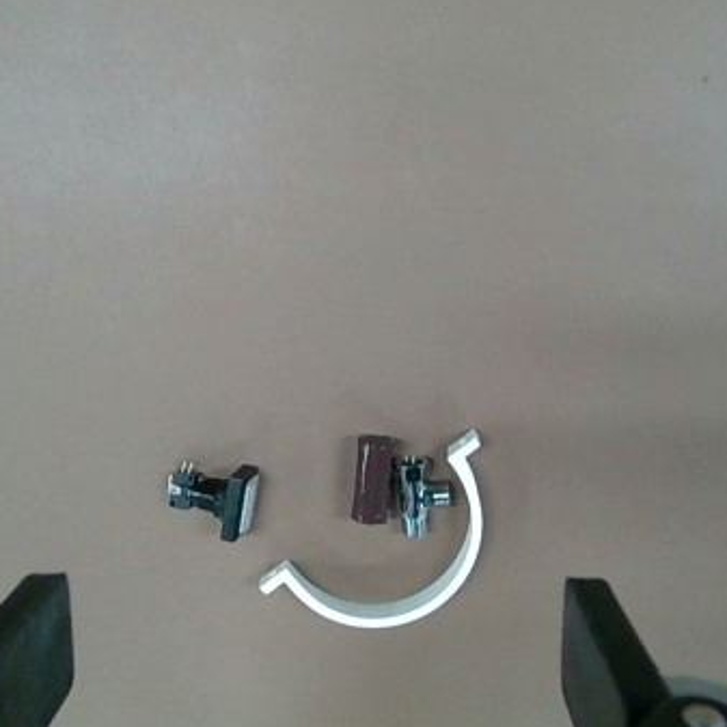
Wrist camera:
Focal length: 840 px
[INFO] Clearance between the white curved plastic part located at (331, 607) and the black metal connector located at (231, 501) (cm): 3.8
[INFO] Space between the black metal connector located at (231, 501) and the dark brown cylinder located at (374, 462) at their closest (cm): 6.9
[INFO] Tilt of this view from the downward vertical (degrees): 11
